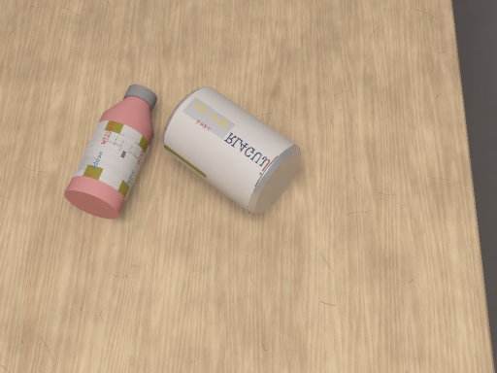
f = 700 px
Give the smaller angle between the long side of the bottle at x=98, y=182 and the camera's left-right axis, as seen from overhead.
72 deg.
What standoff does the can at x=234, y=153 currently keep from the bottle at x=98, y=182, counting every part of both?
17 mm.
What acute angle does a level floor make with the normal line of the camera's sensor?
64 deg.
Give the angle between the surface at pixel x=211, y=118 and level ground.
3 deg.
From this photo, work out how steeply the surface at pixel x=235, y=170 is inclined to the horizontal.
42 deg.
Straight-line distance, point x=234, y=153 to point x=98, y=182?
123 mm.
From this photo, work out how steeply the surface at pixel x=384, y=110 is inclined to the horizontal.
0 deg.
